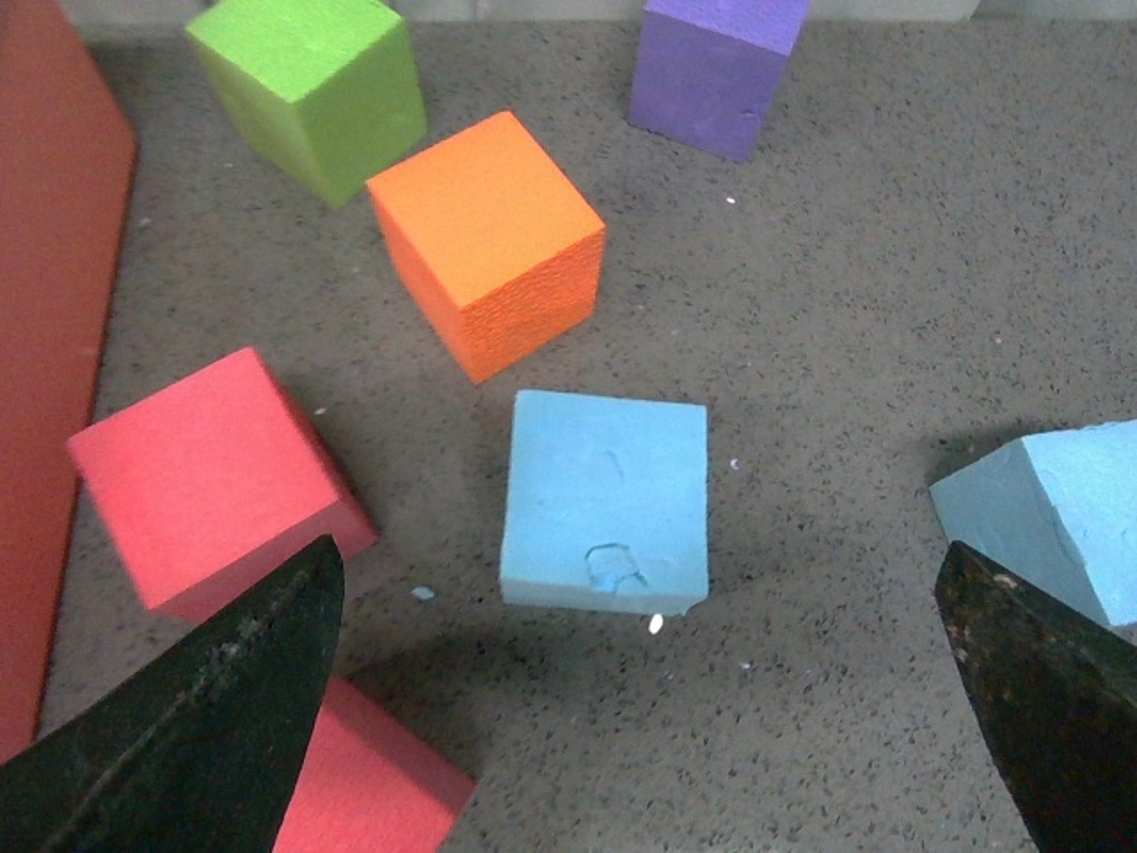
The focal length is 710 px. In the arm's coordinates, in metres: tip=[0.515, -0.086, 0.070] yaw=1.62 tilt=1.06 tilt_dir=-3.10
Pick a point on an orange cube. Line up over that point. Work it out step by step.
Orange cube: at (494, 240)
Going straight down, the gripper lands at: (586, 727)
Offset right in the image ~ -0.034 m
Offset up in the image ~ 0.138 m
Image right, in the arm's axes = (cos(yaw), sin(yaw)) = (cos(1.62), sin(1.62)) = (-0.049, 0.999)
Image up, in the arm's axes = (-sin(yaw), cos(yaw)) = (-0.999, -0.049)
Move = offset right * image right + offset up * image up = -0.034 * (-0.049, 0.999) + 0.138 * (-0.999, -0.049) = (-0.136, -0.041) m
Goal = tip + move = (0.515, -0.086) + (-0.136, -0.041) = (0.379, -0.127) m
Length of the move = sqrt((-0.136)**2 + (-0.041)**2) = 0.142 m
Lined up before the move (within 0.02 m)? 0.142 >= 0.02, so no
